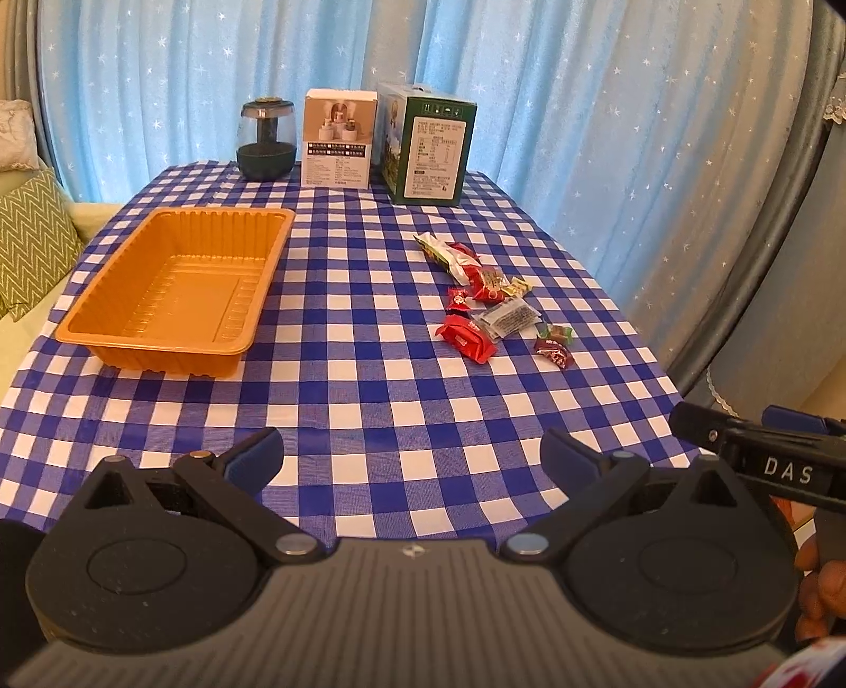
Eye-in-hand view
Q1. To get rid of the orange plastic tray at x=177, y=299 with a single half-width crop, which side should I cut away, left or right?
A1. Left.

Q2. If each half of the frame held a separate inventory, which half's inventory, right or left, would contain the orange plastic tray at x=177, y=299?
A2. Left.

